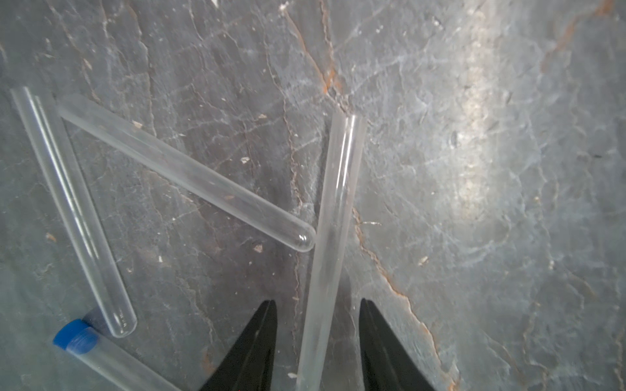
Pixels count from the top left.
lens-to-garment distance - no garment in view
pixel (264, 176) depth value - 4.5 in
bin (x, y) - not in this picture
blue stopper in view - Y
